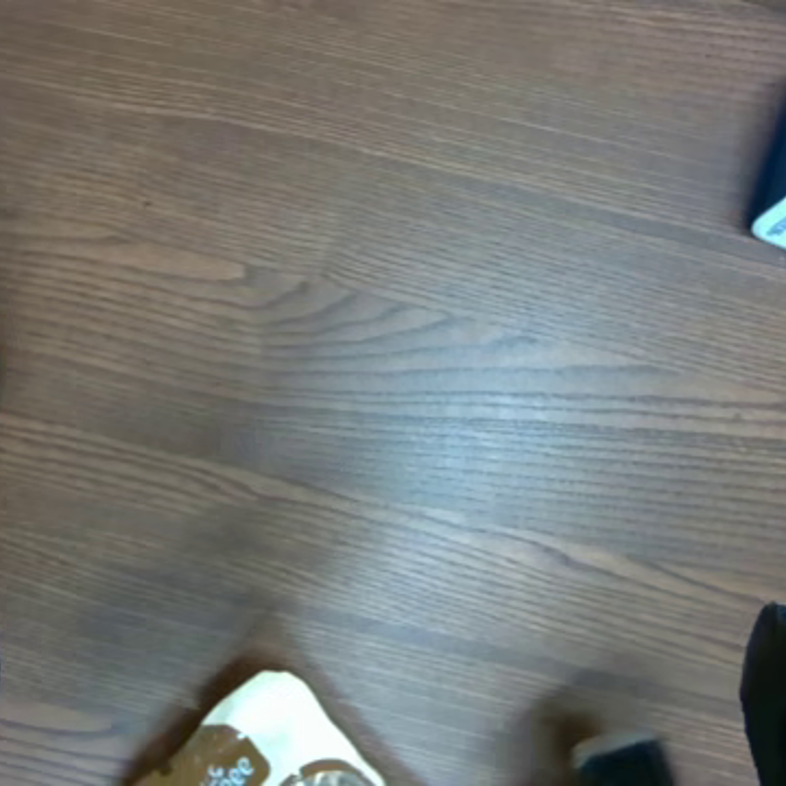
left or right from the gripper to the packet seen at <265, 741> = left
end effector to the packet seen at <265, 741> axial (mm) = 200
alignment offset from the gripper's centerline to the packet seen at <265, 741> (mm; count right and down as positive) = [-53, 277]
